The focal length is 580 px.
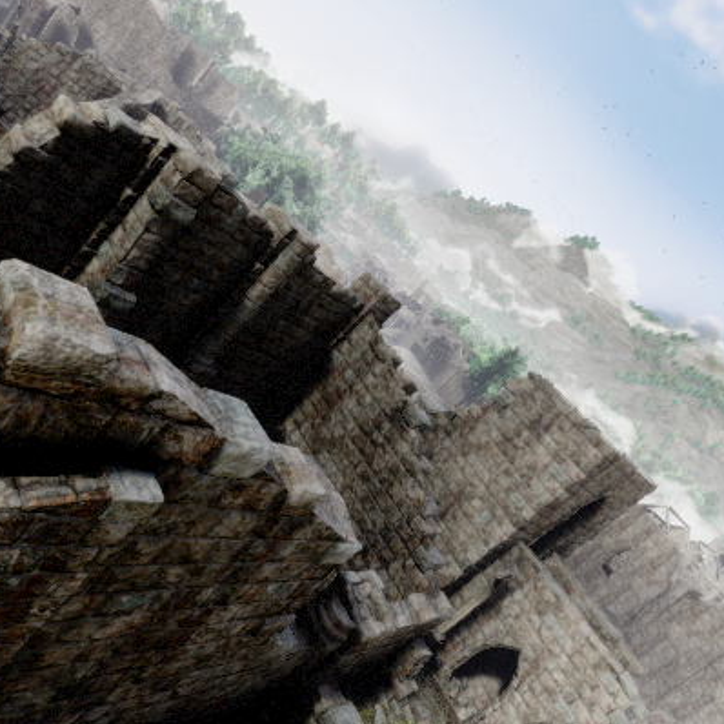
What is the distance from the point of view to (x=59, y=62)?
2627 centimetres

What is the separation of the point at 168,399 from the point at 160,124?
10884 mm

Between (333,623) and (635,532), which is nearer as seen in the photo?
(333,623)

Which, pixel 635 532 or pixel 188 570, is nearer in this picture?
pixel 188 570

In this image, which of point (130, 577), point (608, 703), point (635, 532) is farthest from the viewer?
point (635, 532)

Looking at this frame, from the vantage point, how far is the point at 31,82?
26.4 m

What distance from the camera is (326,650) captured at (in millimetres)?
11485

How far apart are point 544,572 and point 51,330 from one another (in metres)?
20.2

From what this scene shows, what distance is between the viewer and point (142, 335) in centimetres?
1594

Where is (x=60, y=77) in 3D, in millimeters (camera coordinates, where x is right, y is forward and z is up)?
(-13873, 26487, 13010)

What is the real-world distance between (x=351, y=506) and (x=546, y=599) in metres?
7.53

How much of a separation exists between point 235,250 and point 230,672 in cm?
1039

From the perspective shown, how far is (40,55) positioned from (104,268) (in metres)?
19.7

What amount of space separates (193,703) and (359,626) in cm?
351

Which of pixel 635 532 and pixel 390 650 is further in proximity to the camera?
pixel 635 532

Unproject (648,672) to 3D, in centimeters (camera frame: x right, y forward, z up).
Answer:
(2007, 4147, -2196)

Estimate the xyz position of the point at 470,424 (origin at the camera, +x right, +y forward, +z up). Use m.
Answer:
(4.12, 22.77, -2.48)

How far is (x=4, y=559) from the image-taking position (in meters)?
3.83

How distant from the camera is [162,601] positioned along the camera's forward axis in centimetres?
651

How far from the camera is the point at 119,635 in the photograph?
257 inches

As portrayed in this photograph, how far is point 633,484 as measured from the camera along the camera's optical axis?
22.4m

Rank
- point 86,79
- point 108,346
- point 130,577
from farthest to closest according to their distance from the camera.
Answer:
point 86,79
point 130,577
point 108,346

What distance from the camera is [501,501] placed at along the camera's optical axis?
20.9 m
